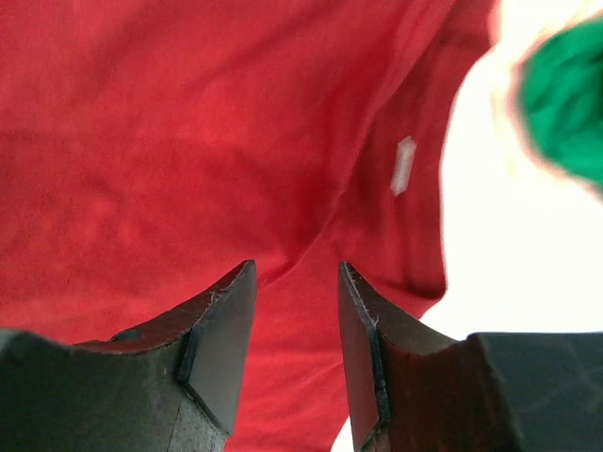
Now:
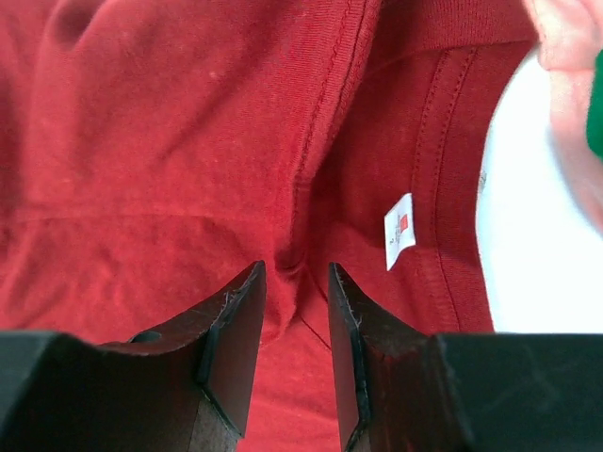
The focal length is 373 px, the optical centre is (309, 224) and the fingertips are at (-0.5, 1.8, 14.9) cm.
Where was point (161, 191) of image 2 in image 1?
[188, 121]
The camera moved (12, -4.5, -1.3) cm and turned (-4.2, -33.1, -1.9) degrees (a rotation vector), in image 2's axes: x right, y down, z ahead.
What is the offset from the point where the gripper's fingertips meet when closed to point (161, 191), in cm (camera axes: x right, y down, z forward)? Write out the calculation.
In image 1: (188, 121)
Lens distortion: small
Without the rotation = (188, 121) rotated by (4.2, 33.1, 1.9) degrees = (414, 91)
Disparity in x = 414 - 161 = 253 px
Pixels from centre = 414 - 309 = 105 px
Depth = (focal length · move right - pixels from centre · move ahead) / disparity = (373 · 12 - 105 · (-1.3)) / 253 = (4476 - (-136.5)) / 253 = 4612.5 / 253 = 18.2 cm
Right of the camera = (x - centre x) · depth / focal length = (161 - 309) · 18.2 / 373 = -7.2 cm
Down from the camera = (y - centre y) · depth / focal length = (191 - 224) · 18.2 / 373 = -1.6 cm
Offset = (right, down, depth) - fingertips = (-7.2, -1.6, 18.2) - (-0.5, 1.8, 14.9) = (-6.7, -3.4, 3.3) cm
Is that point where the fingertips would close? no
